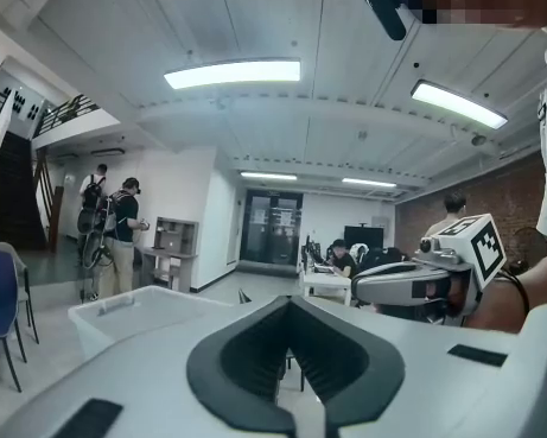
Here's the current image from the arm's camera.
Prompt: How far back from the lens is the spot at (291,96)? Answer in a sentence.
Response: From the viewpoint of this photo, the spot at (291,96) is 1.88 m away.

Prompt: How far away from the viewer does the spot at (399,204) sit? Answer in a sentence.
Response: The spot at (399,204) sits 4.62 m from the camera.

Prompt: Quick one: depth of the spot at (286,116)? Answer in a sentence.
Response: Looking through the camera, the spot at (286,116) is about 2.29 m away.

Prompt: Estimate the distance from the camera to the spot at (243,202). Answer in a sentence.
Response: The depth of the spot at (243,202) is 5.12 m.

